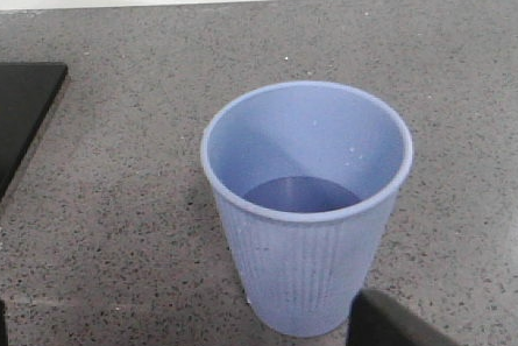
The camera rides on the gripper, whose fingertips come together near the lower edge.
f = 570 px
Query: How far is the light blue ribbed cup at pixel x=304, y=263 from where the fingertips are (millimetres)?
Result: 118 millimetres.
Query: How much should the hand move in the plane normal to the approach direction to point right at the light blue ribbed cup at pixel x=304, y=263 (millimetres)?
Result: 50 millimetres to the right / 38 millimetres down.
